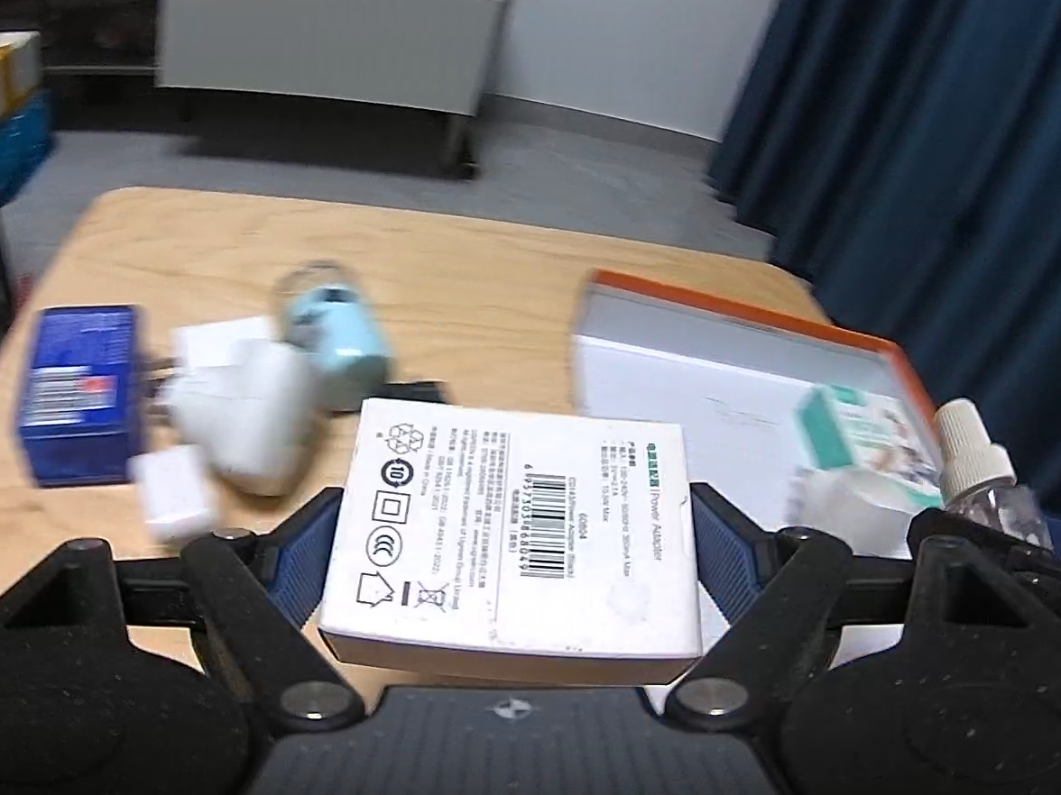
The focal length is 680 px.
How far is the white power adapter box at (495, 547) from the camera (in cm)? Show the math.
Actual size ≈ 6.7 cm
Opposite edges: (337, 533), (697, 565)
Size in pixels = sqrt((697 - 337)^2 + (565 - 533)^2) = 361 px
Depth = focal length * actual size / size in pixels = 680 * 6.7 / 361 = 12.6 cm
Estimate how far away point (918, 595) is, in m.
0.077
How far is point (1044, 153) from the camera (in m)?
0.807
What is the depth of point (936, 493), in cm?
32.4
